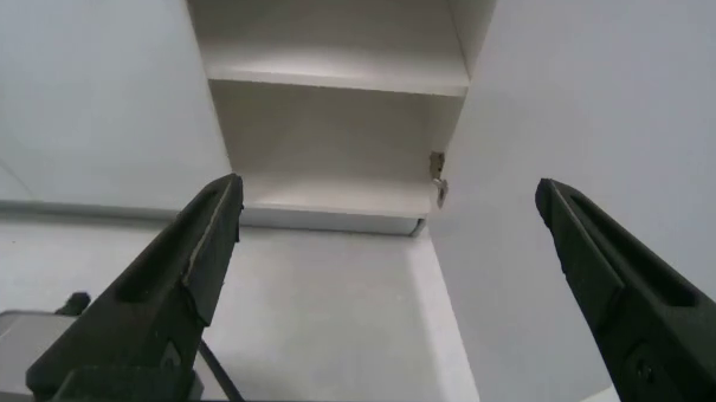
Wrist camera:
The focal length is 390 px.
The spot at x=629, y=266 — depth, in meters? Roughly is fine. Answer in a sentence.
The spot at x=629, y=266 lies at roughly 0.09 m from the camera.
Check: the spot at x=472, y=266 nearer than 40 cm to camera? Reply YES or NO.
NO
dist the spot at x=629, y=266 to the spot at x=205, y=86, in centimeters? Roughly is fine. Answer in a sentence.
The distance separating the spot at x=629, y=266 and the spot at x=205, y=86 is roughly 58 cm.
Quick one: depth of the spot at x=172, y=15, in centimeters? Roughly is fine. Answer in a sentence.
The spot at x=172, y=15 has a depth from the camera of 48 cm.
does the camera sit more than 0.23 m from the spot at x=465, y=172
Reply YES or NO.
YES
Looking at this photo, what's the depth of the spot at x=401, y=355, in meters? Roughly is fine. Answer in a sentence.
From where the picture was taken, the spot at x=401, y=355 is about 0.69 m away.
